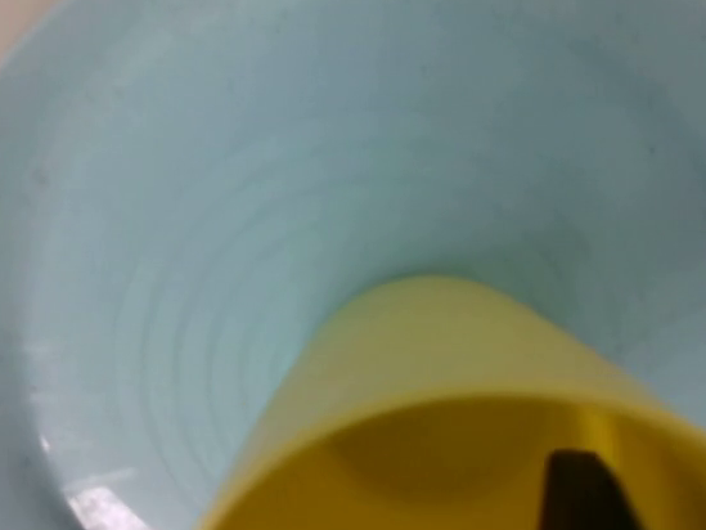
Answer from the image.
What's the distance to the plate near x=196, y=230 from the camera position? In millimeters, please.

165 millimeters.

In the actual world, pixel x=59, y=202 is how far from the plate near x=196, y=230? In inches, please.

1.1 inches.

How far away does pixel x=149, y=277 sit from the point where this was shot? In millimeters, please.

168 millimeters.

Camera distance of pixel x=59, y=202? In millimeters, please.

164 millimeters.

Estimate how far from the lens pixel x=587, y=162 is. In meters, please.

0.160 meters.

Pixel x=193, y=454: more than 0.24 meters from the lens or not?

No.

